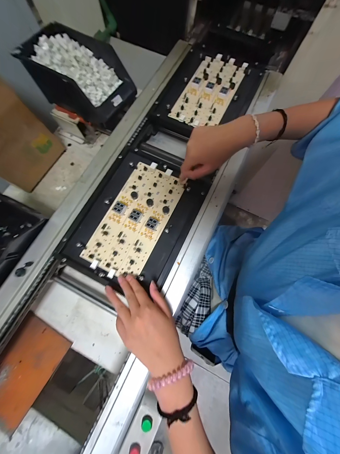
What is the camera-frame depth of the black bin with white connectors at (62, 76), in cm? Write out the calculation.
Edges: (41, 30), (113, 122)
Actual span across the line of sight ≈ 32.0 cm
Span in the image = √((113 − 41)² + (122 − 30)²) = 117 px
Focal length ≈ 170 px
Depth = focal length × actual span ÷ span in the image = 170 × 32.0 ÷ 117 = 46.5 cm
